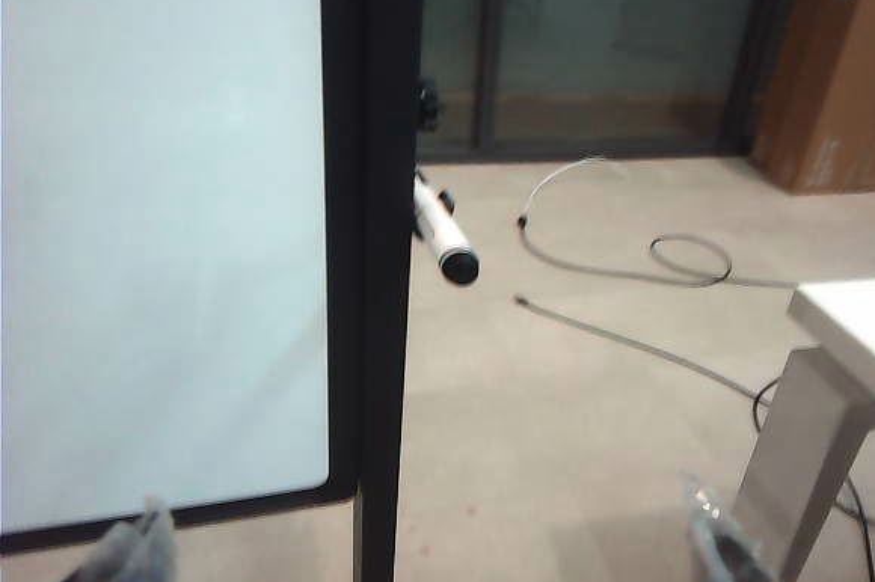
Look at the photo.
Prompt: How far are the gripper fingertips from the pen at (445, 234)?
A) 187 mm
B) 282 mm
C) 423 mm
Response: A) 187 mm

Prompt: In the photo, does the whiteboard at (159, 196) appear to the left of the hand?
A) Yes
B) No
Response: A) Yes

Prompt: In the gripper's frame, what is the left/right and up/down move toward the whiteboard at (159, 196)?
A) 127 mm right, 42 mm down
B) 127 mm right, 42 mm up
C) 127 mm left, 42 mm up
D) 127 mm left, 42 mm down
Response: D) 127 mm left, 42 mm down

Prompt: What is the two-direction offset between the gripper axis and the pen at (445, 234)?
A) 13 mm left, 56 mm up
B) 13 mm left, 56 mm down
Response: B) 13 mm left, 56 mm down

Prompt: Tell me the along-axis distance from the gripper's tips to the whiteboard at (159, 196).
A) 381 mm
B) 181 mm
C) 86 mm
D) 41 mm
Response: B) 181 mm

